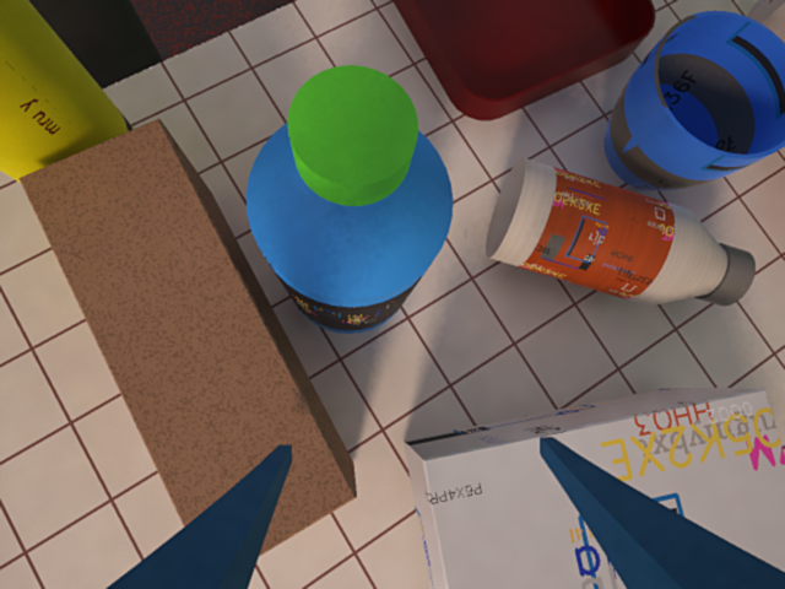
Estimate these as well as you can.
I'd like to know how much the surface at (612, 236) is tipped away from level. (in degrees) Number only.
19

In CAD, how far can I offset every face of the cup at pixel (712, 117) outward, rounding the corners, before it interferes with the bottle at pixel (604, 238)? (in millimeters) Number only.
13

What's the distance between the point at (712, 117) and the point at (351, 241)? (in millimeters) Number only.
251

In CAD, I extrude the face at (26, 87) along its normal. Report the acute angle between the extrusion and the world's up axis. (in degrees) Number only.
90

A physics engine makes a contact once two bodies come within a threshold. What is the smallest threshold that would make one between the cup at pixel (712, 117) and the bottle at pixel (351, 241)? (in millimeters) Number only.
119

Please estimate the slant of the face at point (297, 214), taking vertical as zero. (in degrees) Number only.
34

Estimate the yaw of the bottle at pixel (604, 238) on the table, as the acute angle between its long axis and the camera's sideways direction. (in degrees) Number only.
16

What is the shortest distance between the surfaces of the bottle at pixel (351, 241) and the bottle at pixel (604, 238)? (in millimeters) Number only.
37

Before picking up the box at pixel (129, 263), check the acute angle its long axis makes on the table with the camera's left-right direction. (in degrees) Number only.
61

